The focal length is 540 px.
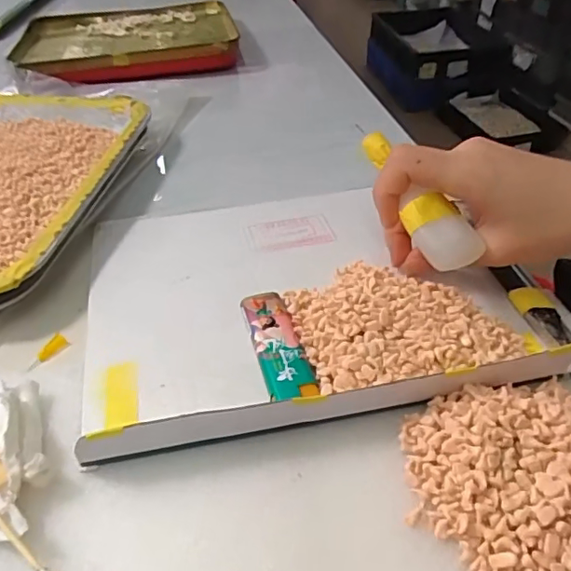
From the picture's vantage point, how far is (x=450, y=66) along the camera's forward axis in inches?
86.44

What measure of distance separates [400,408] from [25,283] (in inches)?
8.46

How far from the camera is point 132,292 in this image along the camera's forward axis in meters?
0.32

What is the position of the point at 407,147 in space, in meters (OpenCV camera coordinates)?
(0.061, -0.069, 0.277)

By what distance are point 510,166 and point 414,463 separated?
154 mm

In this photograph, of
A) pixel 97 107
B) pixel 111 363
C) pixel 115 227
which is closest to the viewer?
pixel 111 363

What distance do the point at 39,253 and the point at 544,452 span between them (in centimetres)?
27.8

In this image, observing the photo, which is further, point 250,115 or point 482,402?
point 250,115

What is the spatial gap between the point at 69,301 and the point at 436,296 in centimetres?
21.7

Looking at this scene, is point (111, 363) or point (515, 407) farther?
point (111, 363)

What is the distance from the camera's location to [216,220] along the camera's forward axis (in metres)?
0.39

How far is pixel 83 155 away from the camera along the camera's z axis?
424mm

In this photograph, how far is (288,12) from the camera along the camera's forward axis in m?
0.71

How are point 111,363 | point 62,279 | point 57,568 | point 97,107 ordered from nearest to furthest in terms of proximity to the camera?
point 57,568 < point 111,363 < point 62,279 < point 97,107

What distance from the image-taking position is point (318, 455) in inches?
9.46

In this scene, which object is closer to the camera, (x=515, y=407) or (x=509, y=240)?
(x=515, y=407)

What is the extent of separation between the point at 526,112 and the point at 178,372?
2172 millimetres

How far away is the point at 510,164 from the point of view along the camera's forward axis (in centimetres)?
27.9

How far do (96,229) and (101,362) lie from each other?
0.450 ft

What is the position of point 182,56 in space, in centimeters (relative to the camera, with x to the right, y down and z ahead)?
(-10.8, -23.8, 56.6)

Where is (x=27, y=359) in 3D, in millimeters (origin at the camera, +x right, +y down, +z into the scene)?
(-142, 40, 290)

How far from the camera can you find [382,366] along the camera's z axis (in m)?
0.26

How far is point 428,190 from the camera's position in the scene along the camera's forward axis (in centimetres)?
28.5
